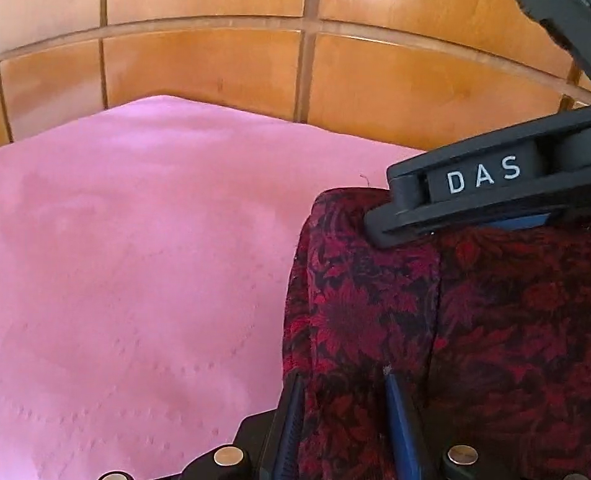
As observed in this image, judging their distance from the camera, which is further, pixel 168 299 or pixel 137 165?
pixel 137 165

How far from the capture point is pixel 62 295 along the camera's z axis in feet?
0.71

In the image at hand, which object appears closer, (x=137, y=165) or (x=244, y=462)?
(x=244, y=462)

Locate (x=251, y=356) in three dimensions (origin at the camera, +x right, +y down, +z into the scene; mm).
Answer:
(-23, 59, 189)

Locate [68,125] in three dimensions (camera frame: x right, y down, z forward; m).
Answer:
(-0.340, -0.178, 0.479)

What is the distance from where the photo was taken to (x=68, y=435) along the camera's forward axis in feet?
0.47

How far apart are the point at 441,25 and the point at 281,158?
27.9cm

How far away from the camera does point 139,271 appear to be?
237 millimetres

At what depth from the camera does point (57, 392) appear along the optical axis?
16.0 cm

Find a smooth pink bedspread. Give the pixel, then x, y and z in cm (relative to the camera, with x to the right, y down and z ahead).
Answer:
[86, 273], at (-14.4, 1.8, 23.3)

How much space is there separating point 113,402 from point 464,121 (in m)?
0.52

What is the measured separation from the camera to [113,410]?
15.6 cm

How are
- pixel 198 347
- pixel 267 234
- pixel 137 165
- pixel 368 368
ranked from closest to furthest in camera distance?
pixel 368 368
pixel 198 347
pixel 267 234
pixel 137 165

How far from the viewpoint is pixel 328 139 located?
457 mm

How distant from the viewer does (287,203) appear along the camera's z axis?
31.6 cm

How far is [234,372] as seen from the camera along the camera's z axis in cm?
18.0

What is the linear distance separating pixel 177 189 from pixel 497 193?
29.0cm

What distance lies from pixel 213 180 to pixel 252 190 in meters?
0.04
